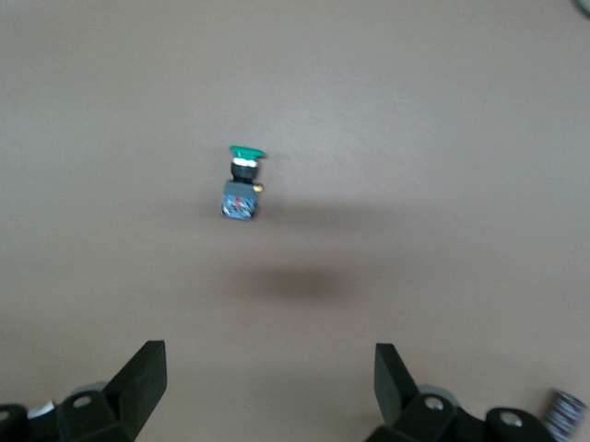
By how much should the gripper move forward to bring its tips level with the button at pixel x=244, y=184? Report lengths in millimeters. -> Approx. 232 millimeters.
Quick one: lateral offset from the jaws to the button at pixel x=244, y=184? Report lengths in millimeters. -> 44 millimeters left.
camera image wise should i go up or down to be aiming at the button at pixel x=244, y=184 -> Up.
